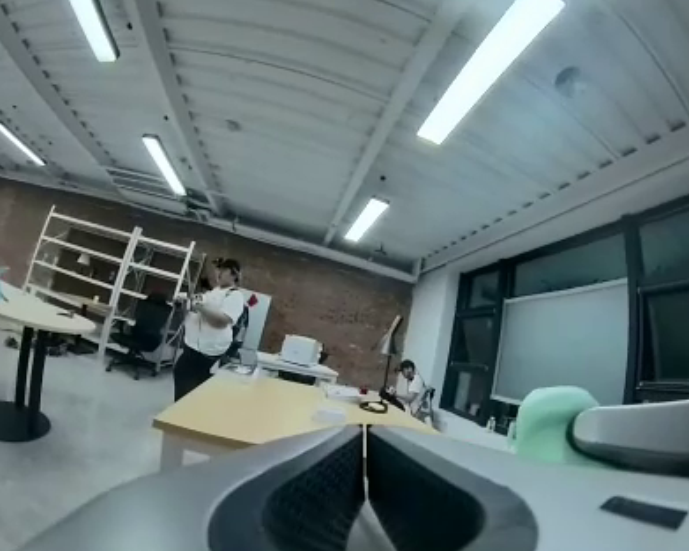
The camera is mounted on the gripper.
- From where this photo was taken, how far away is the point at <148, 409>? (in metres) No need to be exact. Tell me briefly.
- It's about 2.2m away.
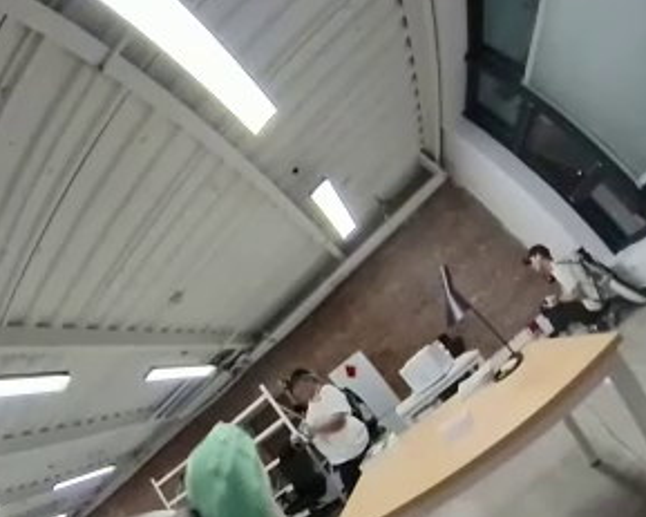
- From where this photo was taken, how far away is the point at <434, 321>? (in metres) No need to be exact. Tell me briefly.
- It's about 4.7m away.
